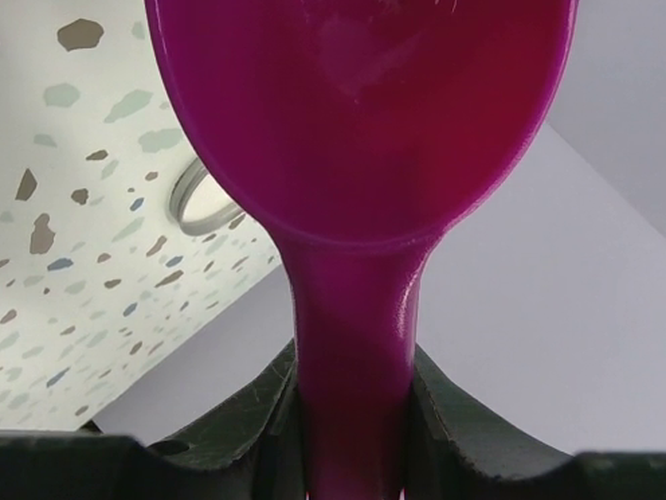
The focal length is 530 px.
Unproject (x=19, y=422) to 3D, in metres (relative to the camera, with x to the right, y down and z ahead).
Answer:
(-0.240, 0.133, 0.406)

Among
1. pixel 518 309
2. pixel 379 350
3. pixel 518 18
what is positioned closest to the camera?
pixel 518 18

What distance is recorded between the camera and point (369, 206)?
84mm

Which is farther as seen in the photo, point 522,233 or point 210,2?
point 522,233

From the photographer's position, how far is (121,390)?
54.5 cm

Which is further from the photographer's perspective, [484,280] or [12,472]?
[484,280]

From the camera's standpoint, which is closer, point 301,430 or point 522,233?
point 301,430

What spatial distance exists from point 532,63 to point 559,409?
669 millimetres

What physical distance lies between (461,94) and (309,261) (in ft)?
0.115

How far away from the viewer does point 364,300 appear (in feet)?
0.298

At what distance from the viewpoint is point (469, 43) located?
7.9 centimetres

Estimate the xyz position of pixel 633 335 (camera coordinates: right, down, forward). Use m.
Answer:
(0.411, 0.116, 0.695)

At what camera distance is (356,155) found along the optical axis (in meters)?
0.084

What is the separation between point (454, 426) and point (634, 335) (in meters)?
0.735

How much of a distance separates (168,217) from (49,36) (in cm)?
16.0

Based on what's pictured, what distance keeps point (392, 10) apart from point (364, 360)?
59mm

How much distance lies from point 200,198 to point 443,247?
1.428 ft

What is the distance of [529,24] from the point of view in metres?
0.075

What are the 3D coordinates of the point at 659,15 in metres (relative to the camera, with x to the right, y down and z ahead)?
(0.359, -0.257, 0.572)

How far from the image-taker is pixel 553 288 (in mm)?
705

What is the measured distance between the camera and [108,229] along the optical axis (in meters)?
0.288

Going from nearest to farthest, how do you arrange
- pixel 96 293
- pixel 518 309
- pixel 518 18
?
pixel 518 18 < pixel 96 293 < pixel 518 309

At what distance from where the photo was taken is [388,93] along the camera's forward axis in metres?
0.082
